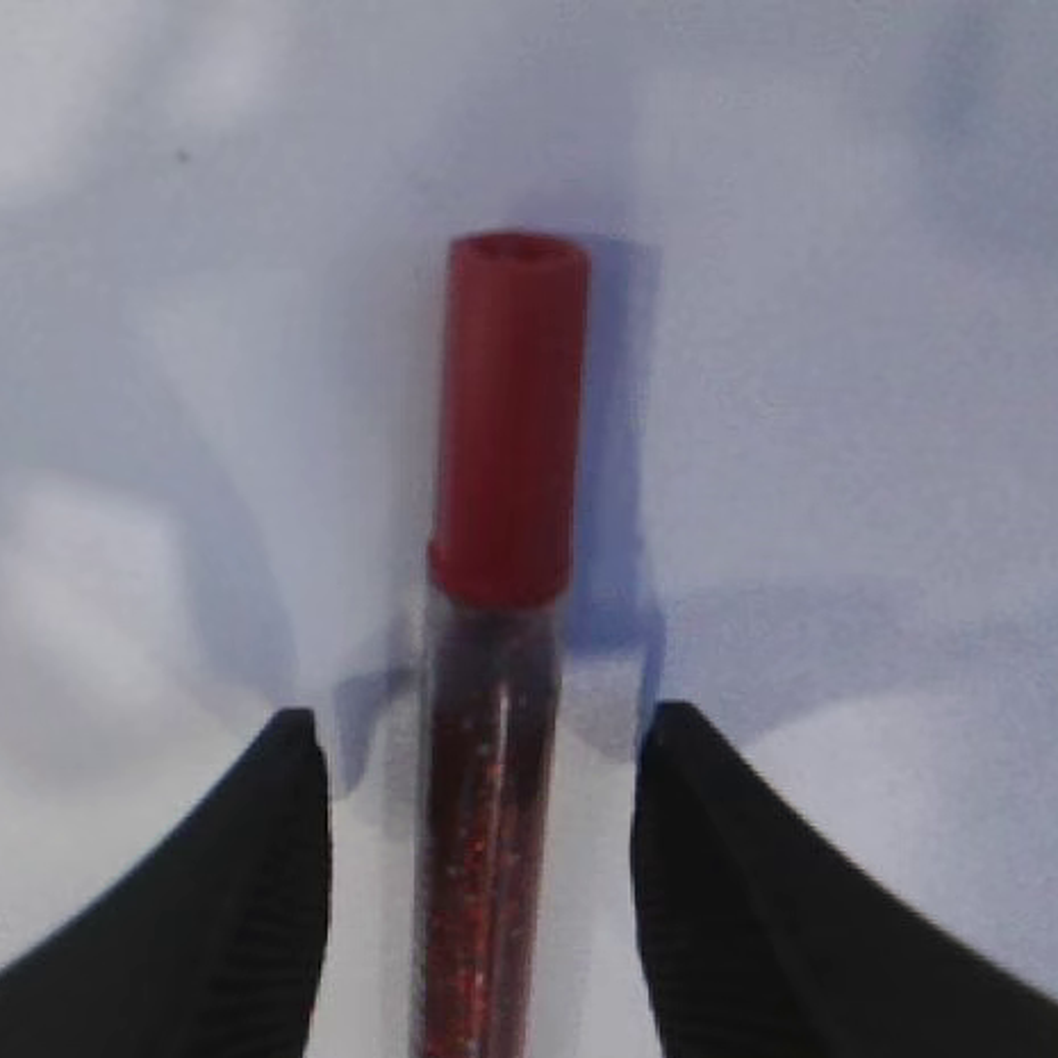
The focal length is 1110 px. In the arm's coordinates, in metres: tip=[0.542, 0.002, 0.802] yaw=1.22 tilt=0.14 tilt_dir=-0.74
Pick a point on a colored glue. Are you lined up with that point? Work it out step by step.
Colored glue: at (497, 685)
Going straight down, the gripper lands at: (476, 738)
Offset right in the image ≈ 0.003 m
Offset up in the image ≈ 0.013 m
Image right, in the arm's axes = (cos(yaw), sin(yaw)) = (cos(1.22), sin(1.22)) = (0.344, 0.939)
Image up, in the arm's axes = (-sin(yaw), cos(yaw)) = (-0.939, 0.344)
Move = offset right × image right + offset up × image up = 0.003 × (0.344, 0.939) + 0.013 × (-0.939, 0.344) = (-0.011, 0.007) m
New position = tip + move = (0.542, 0.002) + (-0.011, 0.007) = (0.531, 0.009) m
Length of the move = √((-0.011)² + 0.007²) = 0.013 m
Lined up (within 0.02 m)? 0.013 < 0.02, so yes
